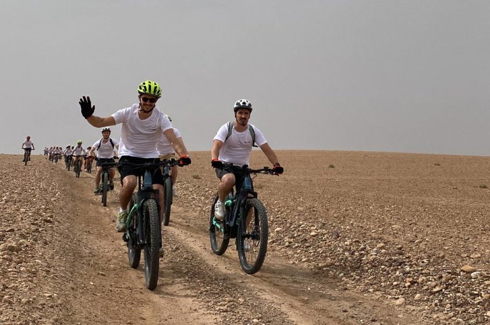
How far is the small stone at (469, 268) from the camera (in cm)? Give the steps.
Edge pixels: (461, 267), (475, 271)
True size ≈ 21.9 cm
Size in pixels = √((475 - 461)² + (271 - 267)²) = 15 px
Focal length ≈ 500 px
Distance = focal length × true size / size in pixels = 500 × 21.9 / 15 = 730.0 cm
